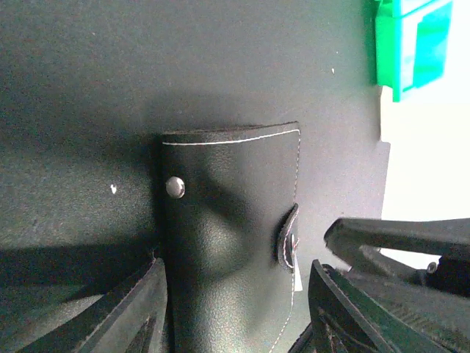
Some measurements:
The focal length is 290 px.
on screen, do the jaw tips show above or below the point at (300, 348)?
Above

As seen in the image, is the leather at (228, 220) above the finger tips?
Yes

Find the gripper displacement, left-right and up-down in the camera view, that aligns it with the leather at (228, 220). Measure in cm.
Left by 0.3 cm / up by 1.8 cm

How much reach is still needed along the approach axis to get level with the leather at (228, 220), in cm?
0.7 cm

